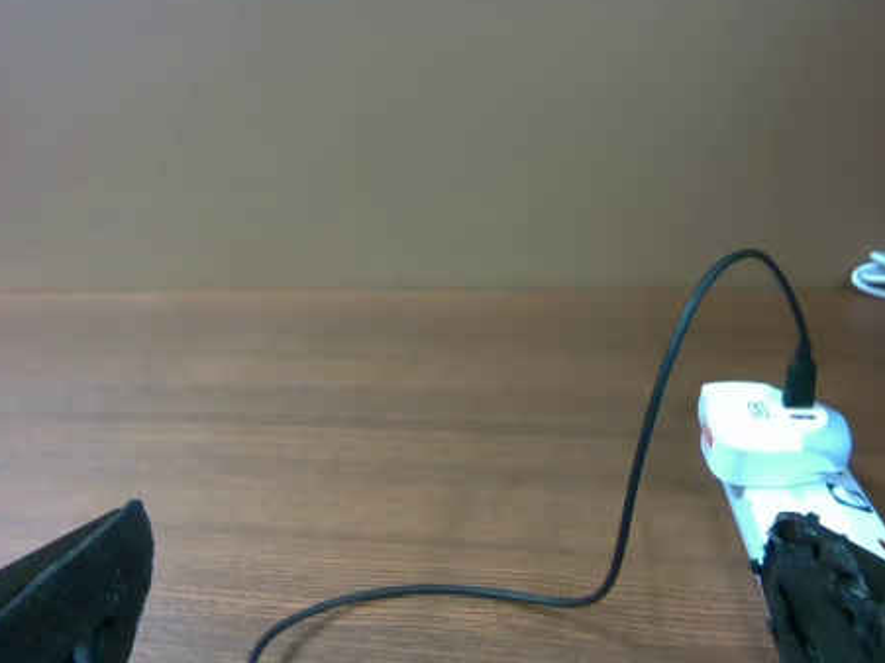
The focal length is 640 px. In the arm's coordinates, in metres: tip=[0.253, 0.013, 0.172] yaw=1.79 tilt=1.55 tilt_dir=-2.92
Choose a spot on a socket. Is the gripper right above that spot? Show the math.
Socket: at (776, 434)
Going straight down, the gripper lands: below the picture
Offset right in the picture ≈ 0.156 m
Offset up in the picture ≈ 0.196 m
Picture right, in the arm's axes = (cos(yaw), sin(yaw)) = (cos(1.79), sin(1.79)) = (-0.217, 0.976)
Picture up, in the arm's axes = (-sin(yaw), cos(yaw)) = (-0.976, -0.217)
Move = offset right * picture right + offset up * picture up = 0.156 * (-0.217, 0.976) + 0.196 * (-0.976, -0.217) = (-0.225, 0.110) m
New position = tip + move = (0.253, 0.013) + (-0.225, 0.110) = (0.028, 0.123) m
Length of the move = sqrt((-0.225)^2 + 0.110^2) = 0.250 m
Lined up (within 0.02 m)? 0.250 >= 0.02, so no
